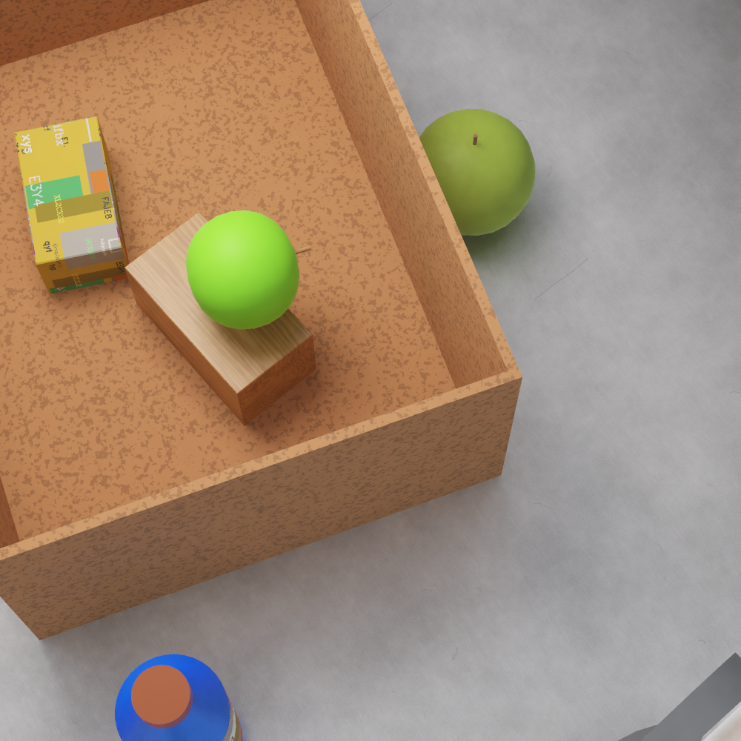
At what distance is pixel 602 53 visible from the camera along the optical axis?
1150 millimetres

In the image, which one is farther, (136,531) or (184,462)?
(184,462)

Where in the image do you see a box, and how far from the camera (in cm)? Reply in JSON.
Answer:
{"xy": [72, 205], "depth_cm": 105.4}

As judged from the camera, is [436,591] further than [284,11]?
No

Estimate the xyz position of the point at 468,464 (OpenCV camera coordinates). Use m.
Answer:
(0.059, 0.056, 0.993)

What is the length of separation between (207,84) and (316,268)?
159 mm

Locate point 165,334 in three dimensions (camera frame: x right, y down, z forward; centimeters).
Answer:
(-13.1, -2.3, 106.4)

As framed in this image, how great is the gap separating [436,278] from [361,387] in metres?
0.103

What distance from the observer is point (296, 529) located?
985mm

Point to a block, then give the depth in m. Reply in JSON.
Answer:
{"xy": [212, 345], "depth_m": 1.006}

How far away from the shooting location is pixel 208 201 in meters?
1.107

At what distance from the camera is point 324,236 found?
109.7cm

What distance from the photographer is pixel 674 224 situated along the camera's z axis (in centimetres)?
110.2

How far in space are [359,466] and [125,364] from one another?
217 mm

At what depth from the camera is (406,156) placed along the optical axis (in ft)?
3.137

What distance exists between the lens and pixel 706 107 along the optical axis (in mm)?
1134

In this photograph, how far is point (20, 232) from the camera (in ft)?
3.608

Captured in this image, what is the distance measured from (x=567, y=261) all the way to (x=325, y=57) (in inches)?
8.38

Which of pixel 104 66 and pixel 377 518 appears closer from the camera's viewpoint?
pixel 377 518
